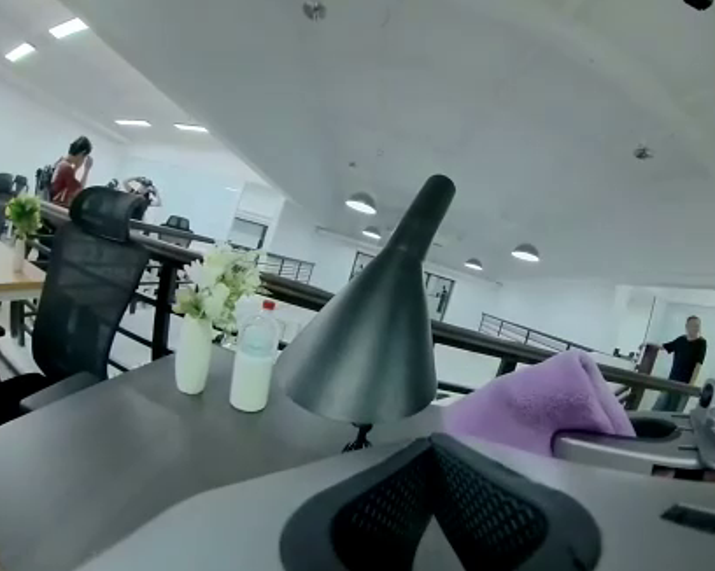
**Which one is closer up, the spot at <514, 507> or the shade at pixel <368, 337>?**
The spot at <514, 507>

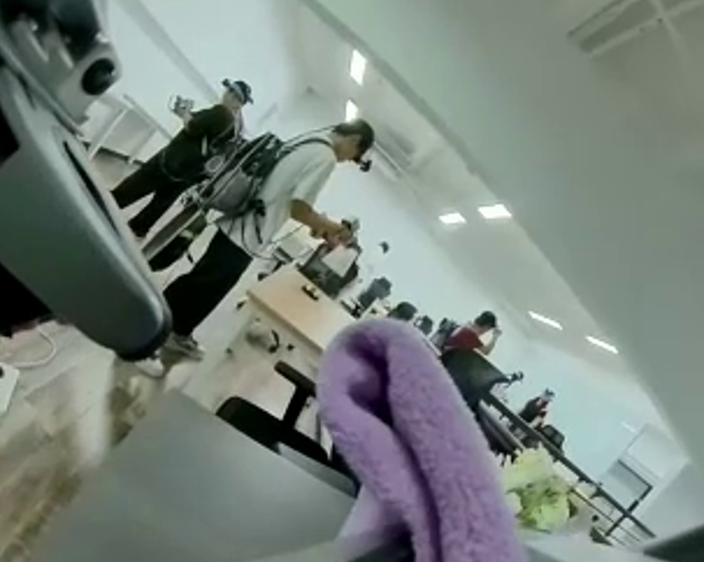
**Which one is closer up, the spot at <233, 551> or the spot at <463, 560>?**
The spot at <463, 560>

